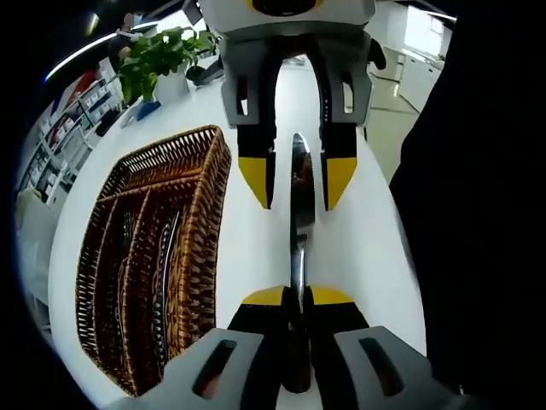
Operator: Can you measure the wicker tray at (145, 256) to the long steel utensil at (165, 274)? [centimetres] A rough figure will do.
Robot: around 3 centimetres
Operator: between point (404, 113) and the long steel utensil at (165, 274) which is further from camera
Robot: point (404, 113)
Operator: How far is it from point (139, 260) over to point (166, 298)? [centimetres] A rough figure will do.
Robot: around 5 centimetres
Operator: I need to know: is point (211, 231) over 10 centimetres from the camera? Write 1 for yes and 0 for no.
Robot: 1
Operator: Along the viewing direction, how far away is the wicker tray at (145, 256)? [centimetres] A rough figure will do.
Robot: around 15 centimetres
